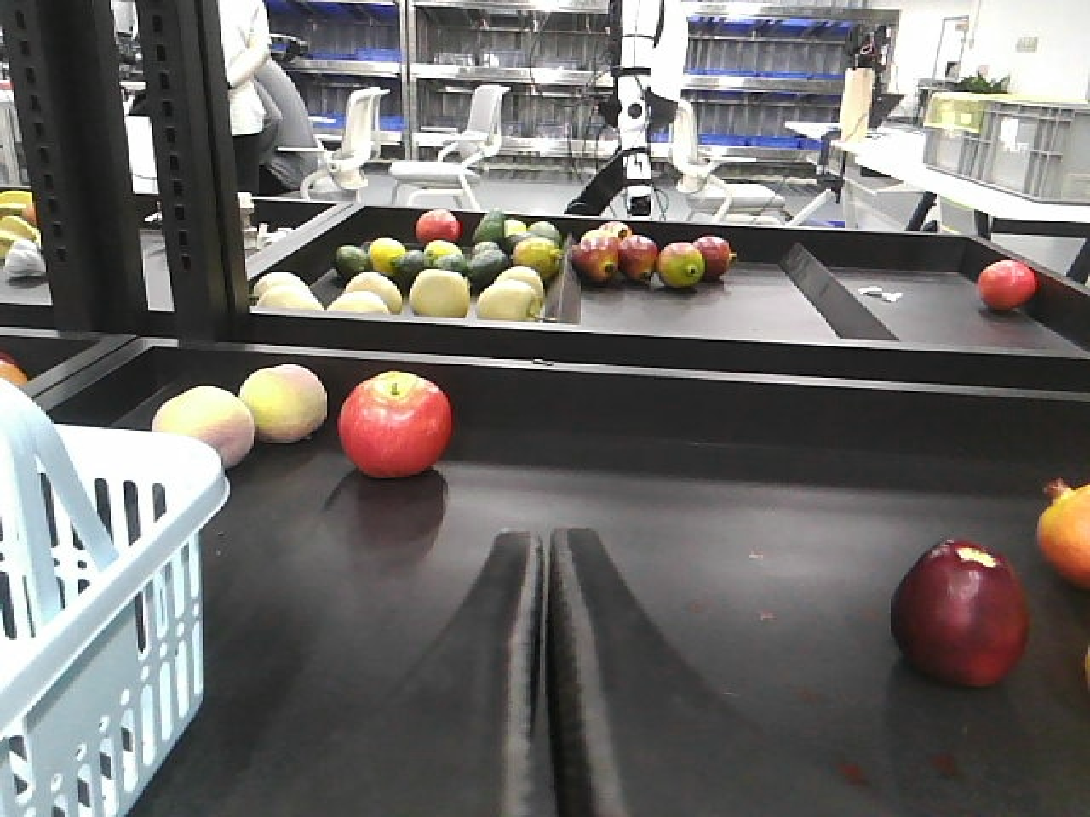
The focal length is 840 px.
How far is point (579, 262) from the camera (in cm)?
138.3
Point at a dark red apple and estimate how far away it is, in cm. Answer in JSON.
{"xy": [959, 613], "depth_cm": 49.5}
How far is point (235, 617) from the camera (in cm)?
56.6
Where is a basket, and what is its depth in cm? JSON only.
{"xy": [123, 603], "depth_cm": 35.2}
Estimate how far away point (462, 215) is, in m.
1.606
